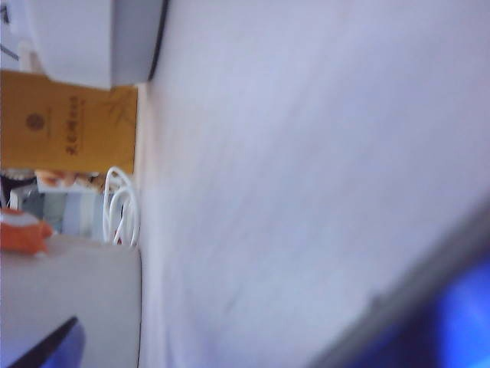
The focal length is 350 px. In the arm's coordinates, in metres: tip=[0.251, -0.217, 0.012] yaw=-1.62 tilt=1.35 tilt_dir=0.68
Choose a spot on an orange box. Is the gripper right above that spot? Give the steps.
Orange box: pixel (70, 121)
Where the gripper would land: (216, 318)
Error right in the image ≈ -0.216 m
Error up in the image ≈ 0.141 m
Image right, in the arm's axes = (cos(yaw), sin(yaw)) = (cos(-1.62), sin(-1.62)) = (-0.049, -0.999)
Image up, in the arm's axes = (-sin(yaw), cos(yaw)) = (0.999, -0.049)
Move = error right * image right + error up * image up = -0.216 * (-0.049, -0.999) + 0.141 * (0.999, -0.049) = (0.151, 0.209) m
Target = tip + move = (0.251, -0.217) + (0.151, 0.209) = (0.402, -0.008) m
Distance to move = sqrt(0.151^2 + 0.209^2) = 0.258 m
Lined up (within 0.02 m)? 0.258 >= 0.02, so no
